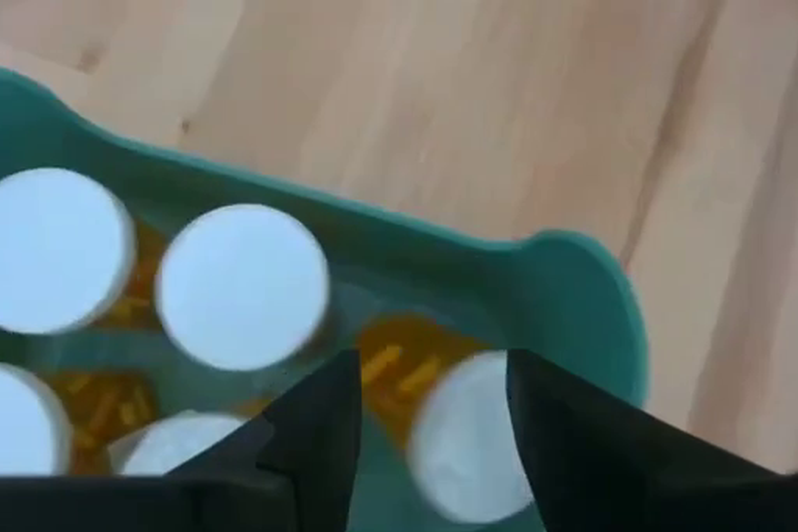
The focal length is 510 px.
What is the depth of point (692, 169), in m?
0.21
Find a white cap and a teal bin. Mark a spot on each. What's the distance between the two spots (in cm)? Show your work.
White cap: at (45, 231), depth ≈ 13.0 cm
Teal bin: at (533, 294), depth ≈ 16.0 cm
Offset in the image plane ≈ 13.6 cm
Depth offset = 16.0 − 13.0 = 3.0 cm
Distance = √(offset in the image plane² + depth offset²) = √(13.6² + 3.0²) = 13.9 cm
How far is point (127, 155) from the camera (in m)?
0.15
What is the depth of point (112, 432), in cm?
17.7
